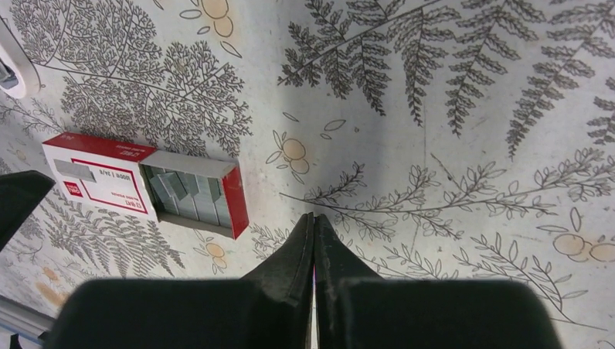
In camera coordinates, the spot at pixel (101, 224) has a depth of 0.24 m.
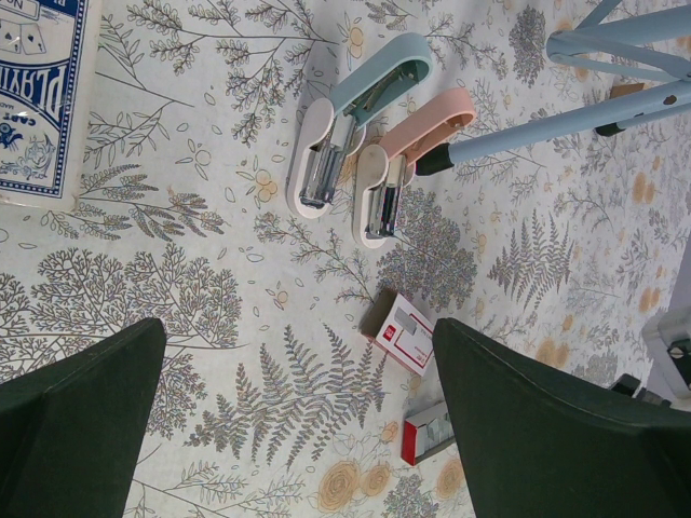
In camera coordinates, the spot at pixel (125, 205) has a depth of 0.21 m.
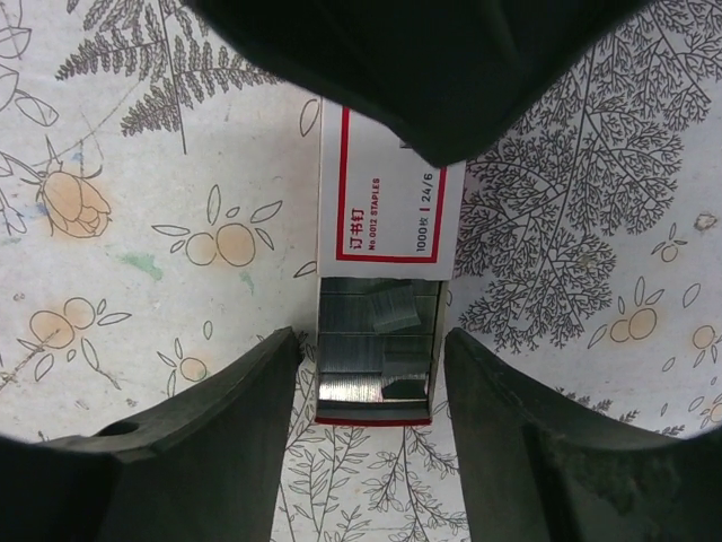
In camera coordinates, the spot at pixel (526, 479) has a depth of 0.07 m.
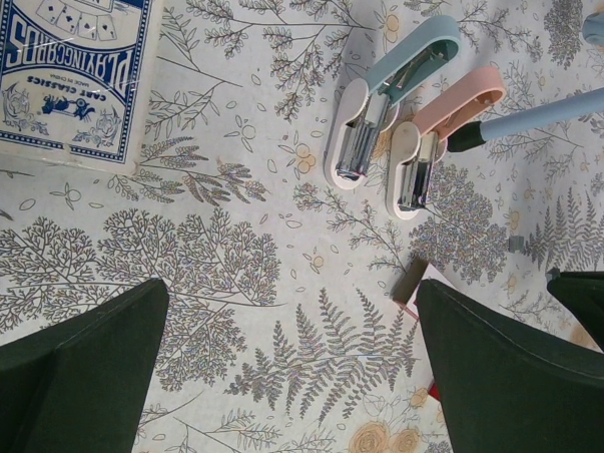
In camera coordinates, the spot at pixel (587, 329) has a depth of 0.35 m.
